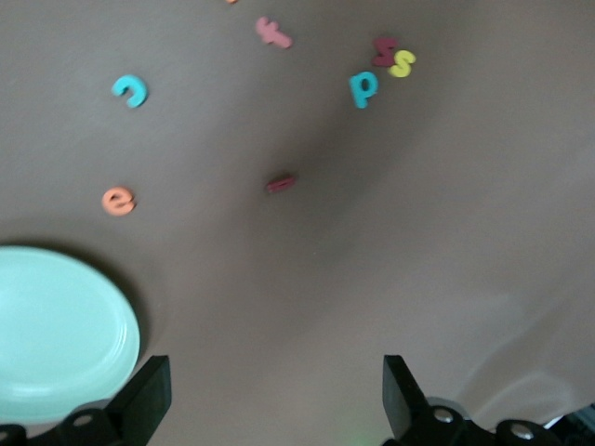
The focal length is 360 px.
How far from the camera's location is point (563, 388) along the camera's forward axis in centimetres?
59.2

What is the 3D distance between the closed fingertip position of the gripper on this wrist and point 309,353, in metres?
0.308

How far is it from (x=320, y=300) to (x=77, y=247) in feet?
0.869

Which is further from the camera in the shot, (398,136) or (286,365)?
(286,365)

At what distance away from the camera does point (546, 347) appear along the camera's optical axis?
54.9 cm

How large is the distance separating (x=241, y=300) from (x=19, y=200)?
0.233m

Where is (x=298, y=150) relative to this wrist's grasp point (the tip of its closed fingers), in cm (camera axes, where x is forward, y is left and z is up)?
(20.3, -0.9, 14.0)

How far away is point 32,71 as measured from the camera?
0.297m

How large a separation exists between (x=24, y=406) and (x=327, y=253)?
359mm

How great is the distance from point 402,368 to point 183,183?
0.283m

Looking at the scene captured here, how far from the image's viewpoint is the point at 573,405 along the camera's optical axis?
0.613 meters

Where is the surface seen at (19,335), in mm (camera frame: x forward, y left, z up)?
(361, 284, -110)

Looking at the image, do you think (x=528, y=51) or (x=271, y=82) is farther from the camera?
(x=528, y=51)

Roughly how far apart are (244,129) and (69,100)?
0.152 m

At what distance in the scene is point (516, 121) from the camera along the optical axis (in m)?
0.409

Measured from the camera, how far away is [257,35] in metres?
0.324

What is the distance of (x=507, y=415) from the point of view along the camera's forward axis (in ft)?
1.916

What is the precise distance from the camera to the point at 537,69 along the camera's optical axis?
392mm

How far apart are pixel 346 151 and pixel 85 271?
11.19 inches

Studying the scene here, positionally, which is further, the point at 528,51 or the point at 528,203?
the point at 528,203

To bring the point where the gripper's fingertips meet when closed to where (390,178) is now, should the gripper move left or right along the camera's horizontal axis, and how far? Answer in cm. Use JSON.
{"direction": "right", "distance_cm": 11.1}

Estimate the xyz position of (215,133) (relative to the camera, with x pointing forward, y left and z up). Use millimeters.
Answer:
(344, 82, 90)

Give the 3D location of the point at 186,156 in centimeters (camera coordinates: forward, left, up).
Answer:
(34.5, 10.9, 6.8)

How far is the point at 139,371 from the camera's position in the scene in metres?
0.134

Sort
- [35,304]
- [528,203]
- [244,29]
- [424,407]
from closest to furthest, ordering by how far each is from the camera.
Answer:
[424,407] < [244,29] < [35,304] < [528,203]

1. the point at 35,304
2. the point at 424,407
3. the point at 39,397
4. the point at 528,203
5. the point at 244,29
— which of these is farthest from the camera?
the point at 528,203

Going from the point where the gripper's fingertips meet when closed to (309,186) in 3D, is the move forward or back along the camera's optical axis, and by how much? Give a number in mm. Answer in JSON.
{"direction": "forward", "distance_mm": 218}
